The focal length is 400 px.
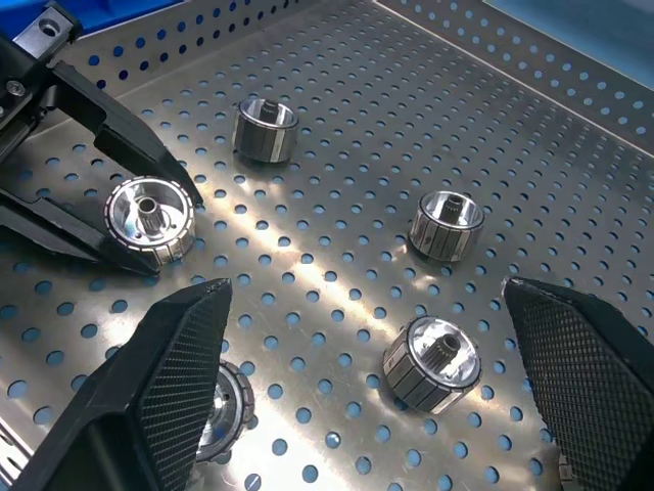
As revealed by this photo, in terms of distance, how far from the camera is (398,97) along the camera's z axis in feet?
1.049

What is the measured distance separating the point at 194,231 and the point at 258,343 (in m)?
0.068

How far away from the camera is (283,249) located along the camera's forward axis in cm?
21.7

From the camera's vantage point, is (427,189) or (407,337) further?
(427,189)

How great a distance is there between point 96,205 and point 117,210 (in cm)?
3.3

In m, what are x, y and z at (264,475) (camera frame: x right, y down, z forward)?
(-0.022, 0.090, 0.156)

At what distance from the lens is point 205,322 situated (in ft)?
0.275

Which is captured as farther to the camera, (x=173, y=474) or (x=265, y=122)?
(x=265, y=122)

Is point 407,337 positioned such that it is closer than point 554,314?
No

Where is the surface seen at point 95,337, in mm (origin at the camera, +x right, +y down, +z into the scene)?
(-97, 40, 172)

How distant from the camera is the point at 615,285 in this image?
9.97 inches

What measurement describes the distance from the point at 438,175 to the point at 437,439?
16.9cm

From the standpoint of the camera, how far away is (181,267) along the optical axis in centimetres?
19.7

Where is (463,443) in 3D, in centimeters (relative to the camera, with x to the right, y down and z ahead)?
(6.3, 8.9, 17.8)

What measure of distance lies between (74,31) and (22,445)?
0.574 ft

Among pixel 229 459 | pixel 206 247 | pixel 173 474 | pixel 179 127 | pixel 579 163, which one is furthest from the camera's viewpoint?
pixel 579 163

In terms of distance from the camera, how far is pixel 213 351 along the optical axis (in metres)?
0.089

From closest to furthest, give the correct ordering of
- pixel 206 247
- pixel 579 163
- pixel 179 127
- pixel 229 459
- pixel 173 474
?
pixel 173 474 → pixel 229 459 → pixel 206 247 → pixel 179 127 → pixel 579 163

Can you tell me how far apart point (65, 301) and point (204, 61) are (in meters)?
0.198

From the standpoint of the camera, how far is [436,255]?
22.4 centimetres

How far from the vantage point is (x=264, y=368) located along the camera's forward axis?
179mm

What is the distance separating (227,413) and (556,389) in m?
0.110

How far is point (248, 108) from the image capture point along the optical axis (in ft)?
0.768
